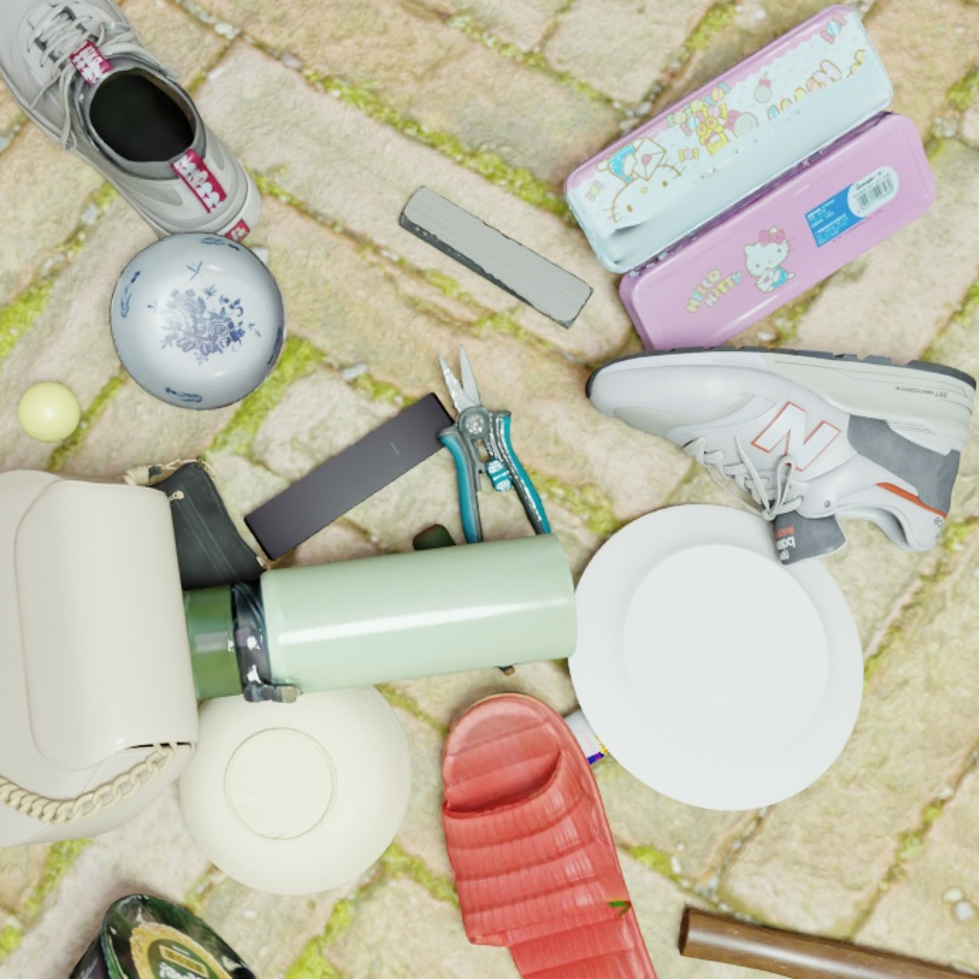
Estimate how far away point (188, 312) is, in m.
0.822
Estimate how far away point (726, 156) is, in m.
0.797
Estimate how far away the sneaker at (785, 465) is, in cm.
79.3
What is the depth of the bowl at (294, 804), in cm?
79.6
